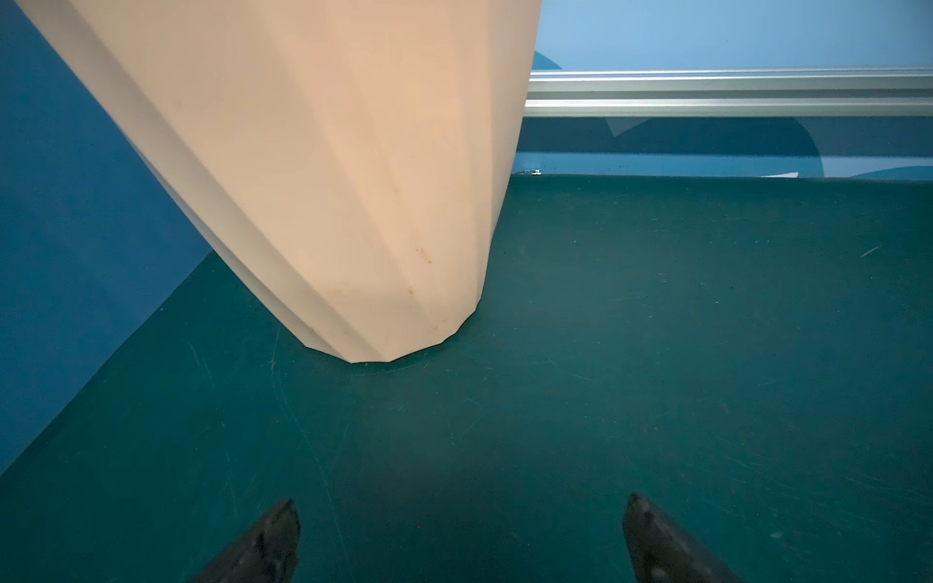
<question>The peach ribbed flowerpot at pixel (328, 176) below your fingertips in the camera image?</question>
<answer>no</answer>
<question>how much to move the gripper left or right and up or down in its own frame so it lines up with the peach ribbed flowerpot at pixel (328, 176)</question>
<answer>44 millimetres left; 74 millimetres up</answer>
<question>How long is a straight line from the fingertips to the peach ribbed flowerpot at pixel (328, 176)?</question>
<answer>101 millimetres</answer>
